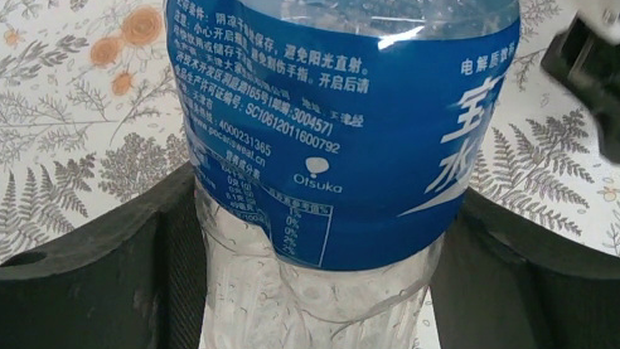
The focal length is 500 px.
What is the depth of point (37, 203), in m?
0.421
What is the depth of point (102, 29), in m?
0.460
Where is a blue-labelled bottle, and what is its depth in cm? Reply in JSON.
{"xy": [344, 5], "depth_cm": 7.2}
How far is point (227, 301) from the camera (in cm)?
12.3
